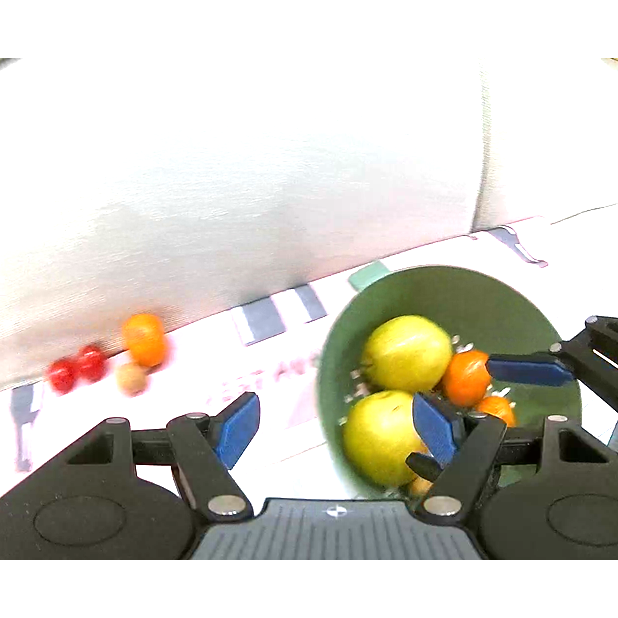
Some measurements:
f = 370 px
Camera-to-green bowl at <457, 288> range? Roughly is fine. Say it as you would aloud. twenty-six centimetres
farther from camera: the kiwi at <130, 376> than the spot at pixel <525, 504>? yes
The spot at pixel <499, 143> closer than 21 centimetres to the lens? no
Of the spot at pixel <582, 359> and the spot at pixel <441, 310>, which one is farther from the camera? the spot at pixel <441, 310>
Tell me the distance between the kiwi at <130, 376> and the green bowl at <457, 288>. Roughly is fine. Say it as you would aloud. twenty-seven centimetres
